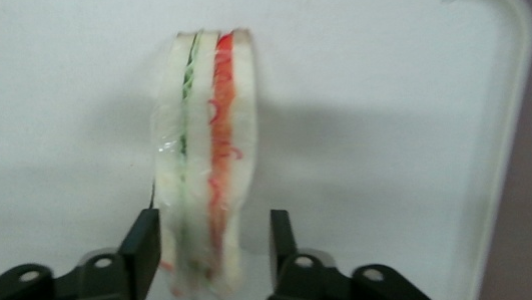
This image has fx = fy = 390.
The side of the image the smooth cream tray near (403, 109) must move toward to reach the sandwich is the left.
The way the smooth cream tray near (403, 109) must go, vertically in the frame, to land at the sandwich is down.
